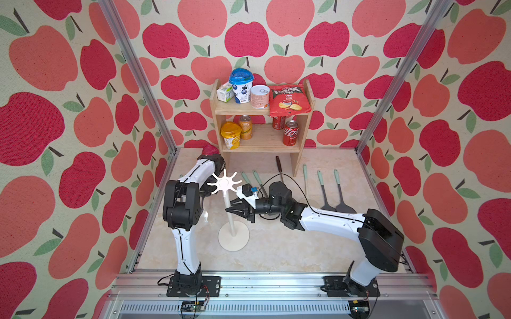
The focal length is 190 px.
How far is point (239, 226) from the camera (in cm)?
91.5
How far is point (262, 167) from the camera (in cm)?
115.6
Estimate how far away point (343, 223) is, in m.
0.51
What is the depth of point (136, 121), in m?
0.90
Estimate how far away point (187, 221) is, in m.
0.56
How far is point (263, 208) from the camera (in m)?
0.65
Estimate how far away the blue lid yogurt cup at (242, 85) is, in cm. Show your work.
Endpoints: (231, 85), (252, 85)
Real span ~ 8.0 cm
Span in pixels = 252 - 231 = 21 px
Distance = focal length * real span / span in pixels = 190 * 8.0 / 21 = 72.4 cm
